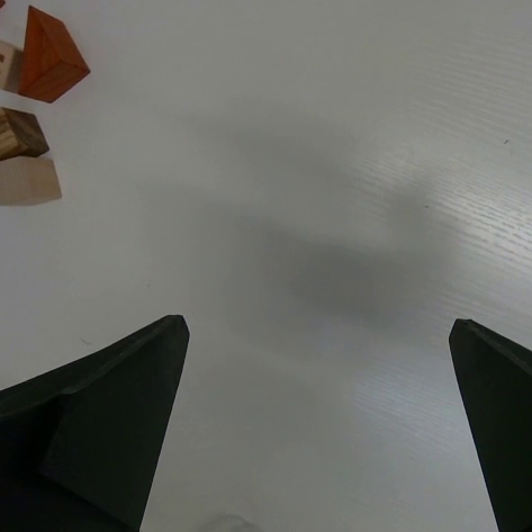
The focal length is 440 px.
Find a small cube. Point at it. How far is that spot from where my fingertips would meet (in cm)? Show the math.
Where the fingertips would meet: pixel (314, 332), depth ~ 14.9 cm
Small cube: pixel (24, 180), depth ~ 31.0 cm
Forward = object depth - fingertip depth = 31.0 - 14.9 = 16.1 cm
Right of the fingertips ~ -20.9 cm
Down from the fingertips ~ -8.3 cm
Distance = sqrt(forward**2 + right**2 + down**2) = sqrt(16.1**2 + (-20.9)**2 + (-8.3)**2) = 27.7 cm
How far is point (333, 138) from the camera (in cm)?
29.3
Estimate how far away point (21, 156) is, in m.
0.309
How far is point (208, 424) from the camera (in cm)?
34.3
